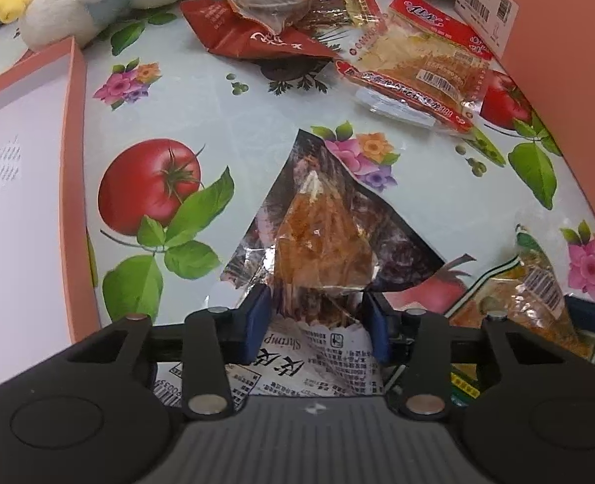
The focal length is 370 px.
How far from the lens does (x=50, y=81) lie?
252 mm

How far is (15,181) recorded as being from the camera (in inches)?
8.28

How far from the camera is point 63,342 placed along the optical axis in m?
0.16

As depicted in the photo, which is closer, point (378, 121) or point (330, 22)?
point (378, 121)

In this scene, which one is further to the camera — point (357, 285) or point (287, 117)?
point (287, 117)

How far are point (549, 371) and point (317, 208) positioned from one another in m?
0.11

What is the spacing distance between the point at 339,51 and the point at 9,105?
0.989ft

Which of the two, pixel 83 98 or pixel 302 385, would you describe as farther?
pixel 83 98

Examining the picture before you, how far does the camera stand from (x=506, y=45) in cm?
23.2

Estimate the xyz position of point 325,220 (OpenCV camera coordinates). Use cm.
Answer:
(1.1, -0.8, 14.6)

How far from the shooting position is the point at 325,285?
139 mm

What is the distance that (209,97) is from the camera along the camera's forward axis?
0.780ft

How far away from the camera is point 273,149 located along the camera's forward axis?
216 mm

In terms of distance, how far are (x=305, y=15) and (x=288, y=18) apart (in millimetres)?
44

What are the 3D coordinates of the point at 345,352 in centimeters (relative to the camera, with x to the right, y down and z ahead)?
(1.8, 4.3, 13.7)

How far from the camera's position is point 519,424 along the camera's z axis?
0.05 meters

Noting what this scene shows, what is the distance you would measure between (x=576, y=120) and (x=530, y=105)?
0.179 feet

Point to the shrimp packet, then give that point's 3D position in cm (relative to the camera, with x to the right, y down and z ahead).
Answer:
(318, 238), at (0.8, -0.1, 14.5)
